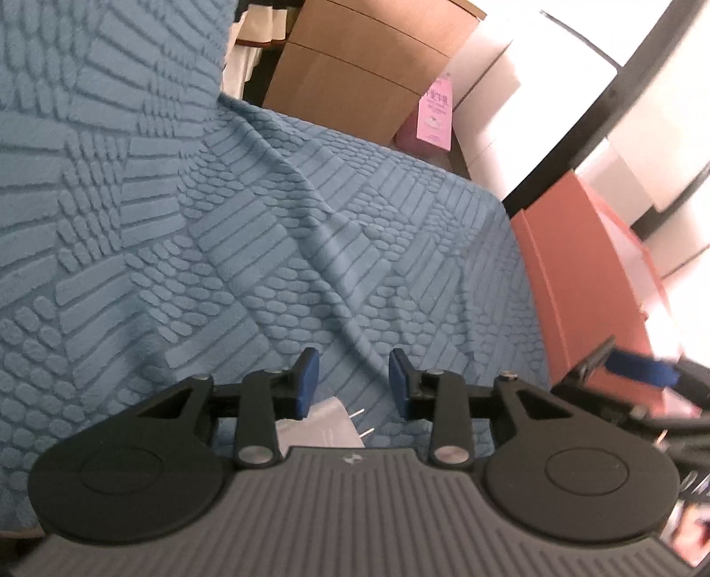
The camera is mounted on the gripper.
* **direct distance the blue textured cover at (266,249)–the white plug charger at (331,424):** 126 mm
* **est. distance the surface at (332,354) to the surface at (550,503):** 174 mm
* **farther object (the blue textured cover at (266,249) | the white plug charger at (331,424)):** the blue textured cover
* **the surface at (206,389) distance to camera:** 86 mm
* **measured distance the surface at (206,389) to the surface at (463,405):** 72 mm
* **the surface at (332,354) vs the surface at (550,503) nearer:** the surface at (550,503)
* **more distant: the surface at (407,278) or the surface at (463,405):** the surface at (407,278)
